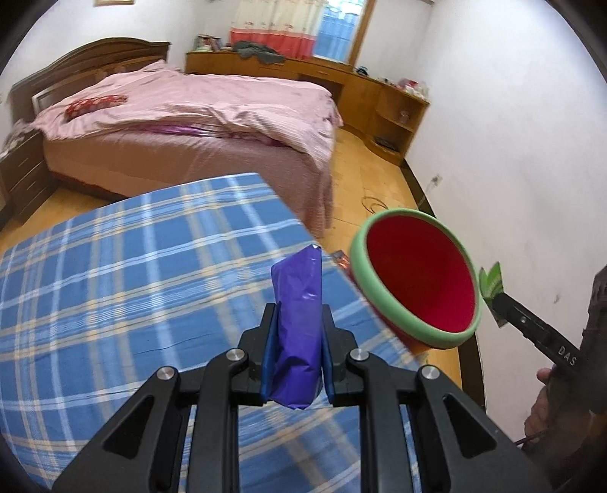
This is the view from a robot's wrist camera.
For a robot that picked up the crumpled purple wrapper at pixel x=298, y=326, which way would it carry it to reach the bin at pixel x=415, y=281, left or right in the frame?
right
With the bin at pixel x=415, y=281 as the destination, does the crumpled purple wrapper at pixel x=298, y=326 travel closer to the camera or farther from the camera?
farther
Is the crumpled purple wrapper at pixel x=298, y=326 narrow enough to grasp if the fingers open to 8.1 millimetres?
No
